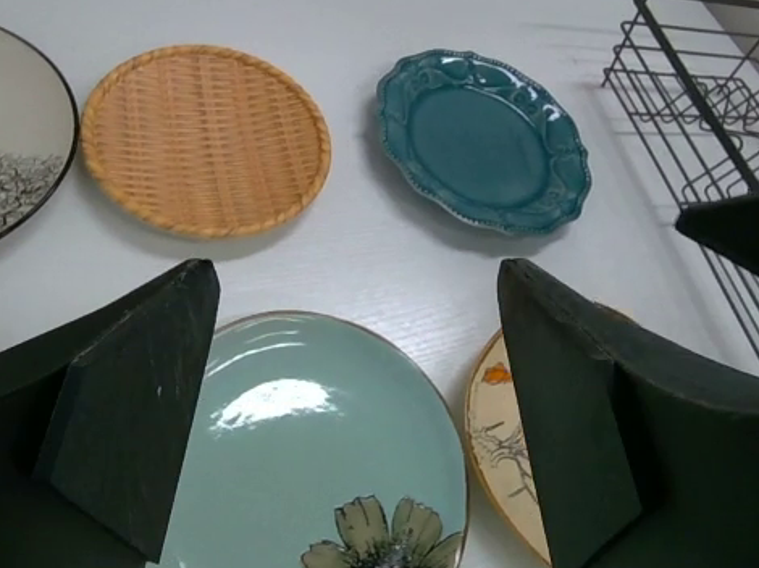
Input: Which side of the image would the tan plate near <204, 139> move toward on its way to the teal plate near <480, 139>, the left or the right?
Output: Right.
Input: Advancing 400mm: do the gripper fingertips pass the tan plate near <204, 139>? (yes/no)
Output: Yes.
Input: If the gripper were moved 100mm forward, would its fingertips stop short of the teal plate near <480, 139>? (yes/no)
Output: Yes.
